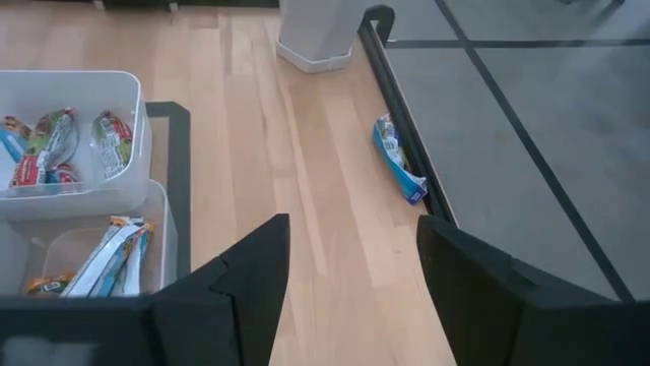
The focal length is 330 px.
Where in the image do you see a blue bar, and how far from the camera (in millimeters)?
(399, 161), 442 millimeters

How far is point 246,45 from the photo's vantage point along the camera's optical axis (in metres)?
0.531

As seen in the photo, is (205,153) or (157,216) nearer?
(157,216)

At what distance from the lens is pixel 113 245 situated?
310 millimetres

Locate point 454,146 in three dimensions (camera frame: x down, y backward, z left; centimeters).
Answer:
(-17.5, -158.4, -62.8)

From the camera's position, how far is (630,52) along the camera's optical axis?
2290 millimetres

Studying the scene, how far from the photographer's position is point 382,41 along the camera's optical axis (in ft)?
2.046

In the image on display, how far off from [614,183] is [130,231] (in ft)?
6.975

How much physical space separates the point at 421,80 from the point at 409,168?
148.7 cm

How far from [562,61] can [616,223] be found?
113.5 cm

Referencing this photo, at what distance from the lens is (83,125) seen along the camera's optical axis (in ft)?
1.298

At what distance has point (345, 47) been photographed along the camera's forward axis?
50.8 cm

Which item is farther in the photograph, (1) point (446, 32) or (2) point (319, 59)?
(1) point (446, 32)

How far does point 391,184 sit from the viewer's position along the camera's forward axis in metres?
0.443

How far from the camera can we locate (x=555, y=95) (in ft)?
6.277

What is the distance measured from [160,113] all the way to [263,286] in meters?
0.432

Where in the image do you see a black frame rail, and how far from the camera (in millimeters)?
[400,112], 497 millimeters

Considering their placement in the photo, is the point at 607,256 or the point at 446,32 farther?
the point at 446,32

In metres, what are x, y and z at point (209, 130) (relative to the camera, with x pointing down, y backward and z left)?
(-0.070, -0.438, 0.152)
